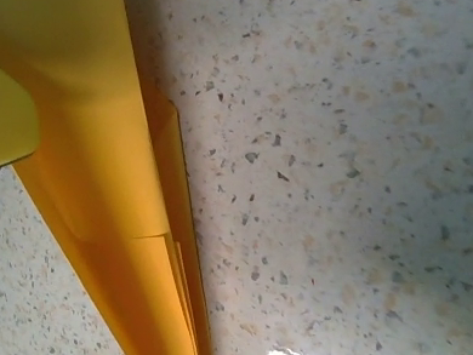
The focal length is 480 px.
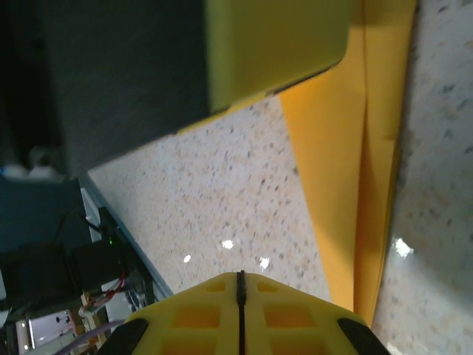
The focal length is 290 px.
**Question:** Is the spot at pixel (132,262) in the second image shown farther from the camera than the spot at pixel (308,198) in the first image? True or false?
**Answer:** True

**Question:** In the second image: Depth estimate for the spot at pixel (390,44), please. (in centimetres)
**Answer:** 7.9 centimetres

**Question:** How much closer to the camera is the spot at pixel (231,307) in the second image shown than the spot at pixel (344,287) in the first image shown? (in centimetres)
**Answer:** 5.4 centimetres

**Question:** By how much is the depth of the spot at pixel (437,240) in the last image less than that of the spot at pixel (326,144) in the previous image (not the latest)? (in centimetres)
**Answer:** 4.0 centimetres

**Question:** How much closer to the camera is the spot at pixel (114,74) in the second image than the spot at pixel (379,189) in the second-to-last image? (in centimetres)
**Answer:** 6.2 centimetres

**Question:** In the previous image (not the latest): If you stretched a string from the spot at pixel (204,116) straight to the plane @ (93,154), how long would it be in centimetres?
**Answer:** 3.8 centimetres

